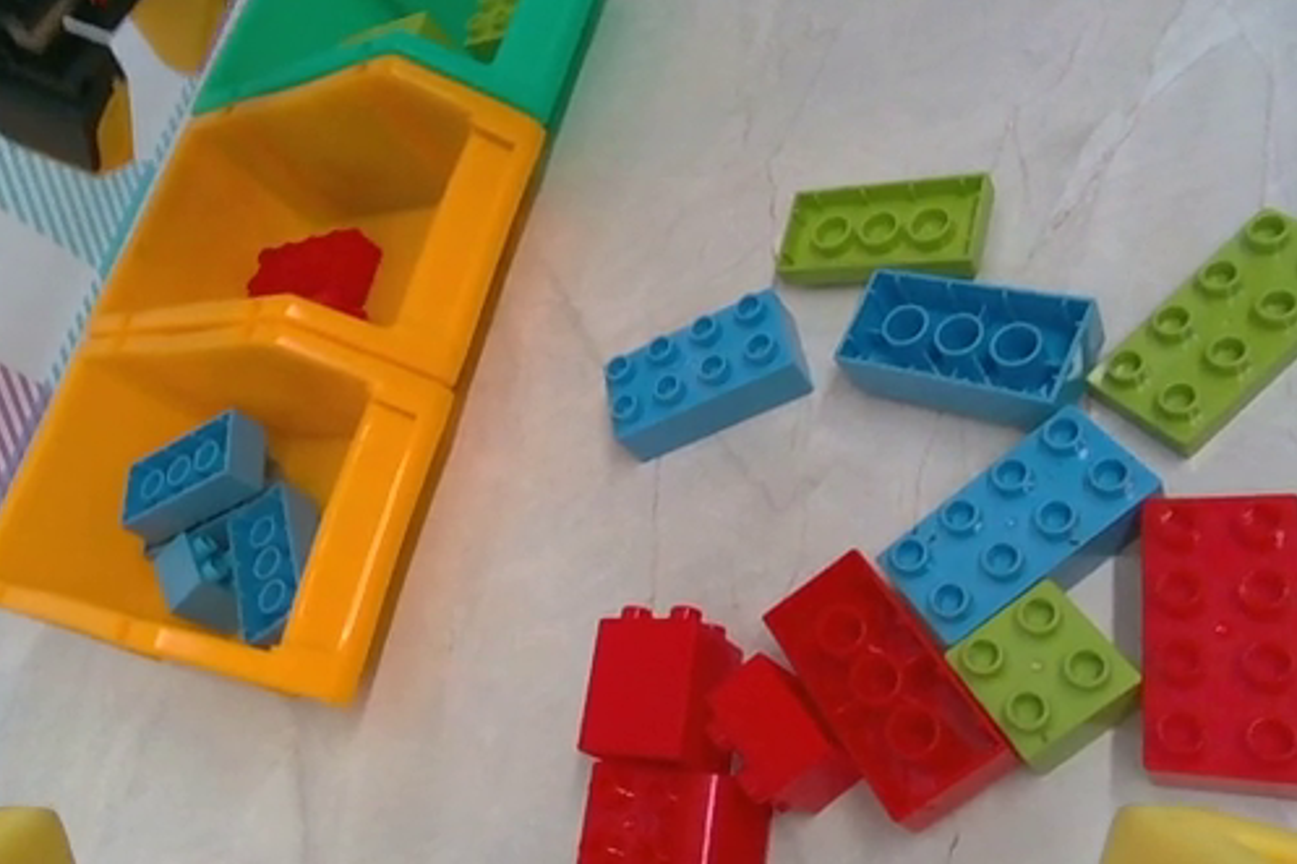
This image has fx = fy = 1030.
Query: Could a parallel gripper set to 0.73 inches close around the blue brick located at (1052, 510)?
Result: no
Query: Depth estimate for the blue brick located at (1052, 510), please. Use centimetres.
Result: ~25 centimetres
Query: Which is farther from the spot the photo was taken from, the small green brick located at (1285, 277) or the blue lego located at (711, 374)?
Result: the blue lego
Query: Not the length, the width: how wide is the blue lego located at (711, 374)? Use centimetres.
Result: ~3 centimetres
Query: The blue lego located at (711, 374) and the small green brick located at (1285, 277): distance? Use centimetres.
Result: ~15 centimetres
